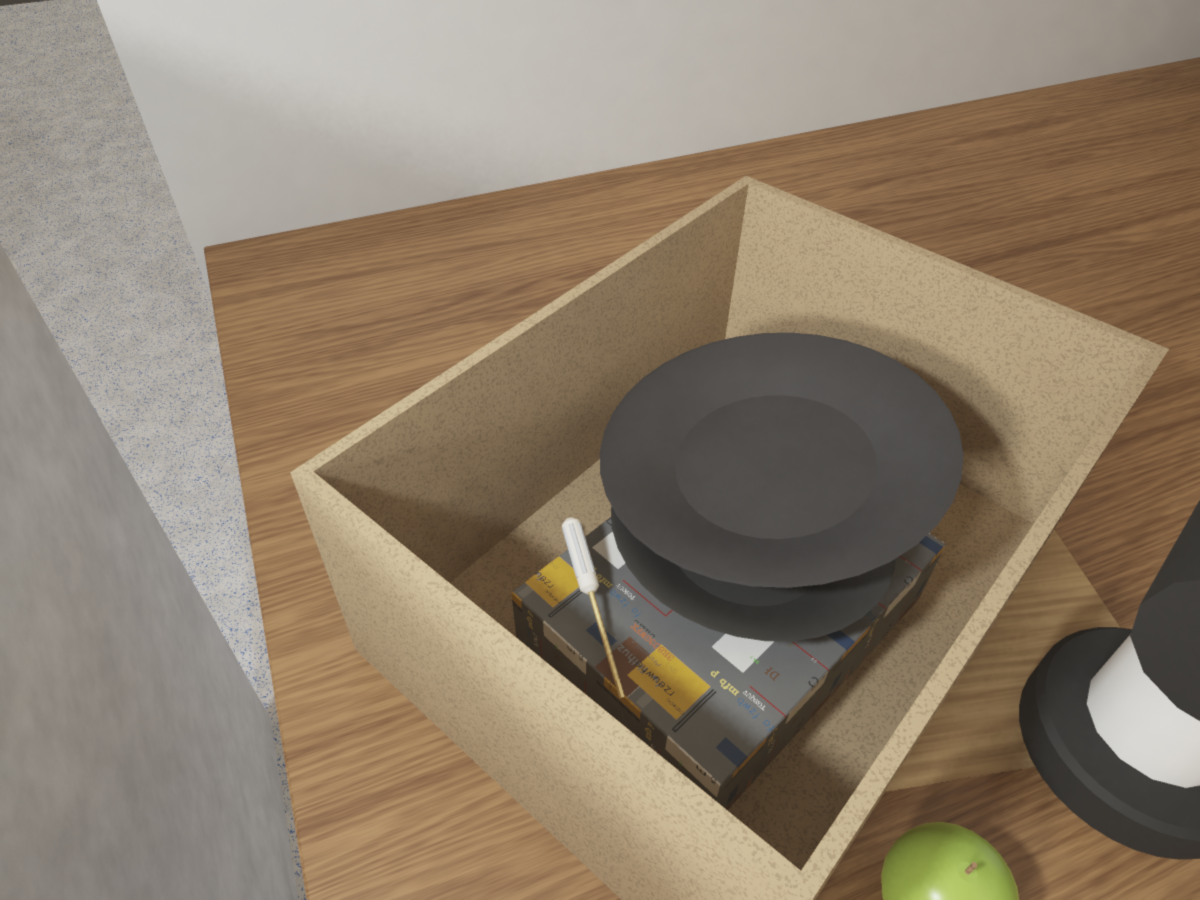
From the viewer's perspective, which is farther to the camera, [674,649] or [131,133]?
[131,133]

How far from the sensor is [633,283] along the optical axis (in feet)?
1.888

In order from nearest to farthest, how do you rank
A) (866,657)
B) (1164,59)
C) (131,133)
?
(866,657) < (1164,59) < (131,133)

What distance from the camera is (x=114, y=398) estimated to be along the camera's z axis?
2063 millimetres

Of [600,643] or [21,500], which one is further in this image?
[21,500]

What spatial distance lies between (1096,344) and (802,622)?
256mm

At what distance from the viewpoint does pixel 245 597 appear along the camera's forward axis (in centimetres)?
167.8

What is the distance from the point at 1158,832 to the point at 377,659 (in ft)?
1.445

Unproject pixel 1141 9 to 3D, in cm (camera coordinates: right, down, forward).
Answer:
(71.2, -57.9, 112.7)

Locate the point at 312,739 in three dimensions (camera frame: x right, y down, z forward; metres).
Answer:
(-0.171, 0.172, 0.509)

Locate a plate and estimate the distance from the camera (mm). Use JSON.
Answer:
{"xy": [781, 460], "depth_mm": 528}

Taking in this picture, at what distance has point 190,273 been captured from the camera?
2.421 m

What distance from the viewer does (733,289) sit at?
699 mm

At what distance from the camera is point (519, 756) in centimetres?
43.2

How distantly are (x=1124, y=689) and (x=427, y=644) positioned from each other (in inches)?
14.52

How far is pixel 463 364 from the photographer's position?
0.486m

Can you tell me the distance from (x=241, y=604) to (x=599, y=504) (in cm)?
127.2

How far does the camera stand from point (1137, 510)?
0.641m
